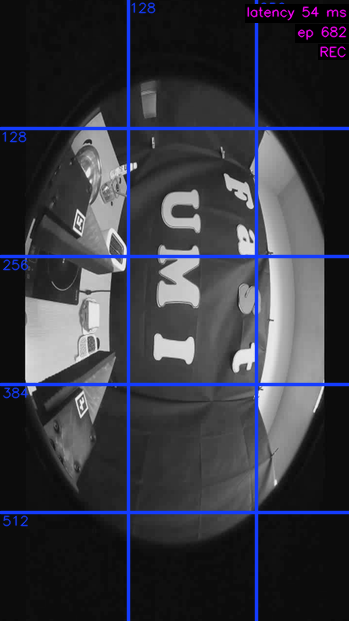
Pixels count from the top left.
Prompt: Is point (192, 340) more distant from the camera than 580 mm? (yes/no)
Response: yes

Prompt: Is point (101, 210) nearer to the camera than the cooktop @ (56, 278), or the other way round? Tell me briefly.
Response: The cooktop @ (56, 278) is closer.

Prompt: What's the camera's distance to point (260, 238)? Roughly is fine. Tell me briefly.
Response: Its depth is about 827 mm.

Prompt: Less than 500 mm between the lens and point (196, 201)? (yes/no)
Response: no

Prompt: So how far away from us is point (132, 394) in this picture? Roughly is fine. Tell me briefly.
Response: Depth: 855 mm.

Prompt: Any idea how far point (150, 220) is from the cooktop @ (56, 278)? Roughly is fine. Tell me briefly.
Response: They're about 821 mm apart.

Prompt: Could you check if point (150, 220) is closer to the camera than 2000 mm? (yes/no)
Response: yes

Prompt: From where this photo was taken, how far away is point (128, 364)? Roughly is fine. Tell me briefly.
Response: It's 883 mm away.

